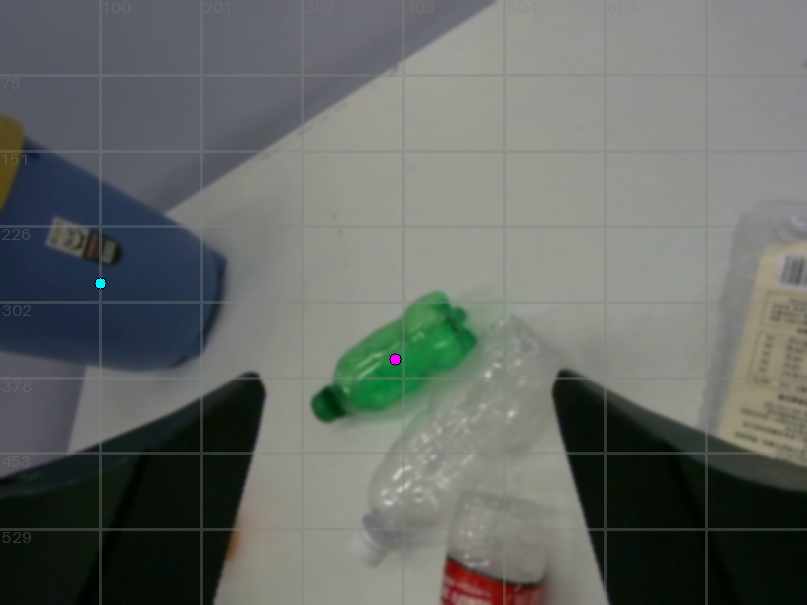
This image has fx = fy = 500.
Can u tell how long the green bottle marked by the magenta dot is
It comes to about 6.3 inches.
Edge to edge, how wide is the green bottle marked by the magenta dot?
About 2.4 inches, judging by the image.
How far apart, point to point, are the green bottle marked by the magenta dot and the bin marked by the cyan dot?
Best guess: 13.4 inches.
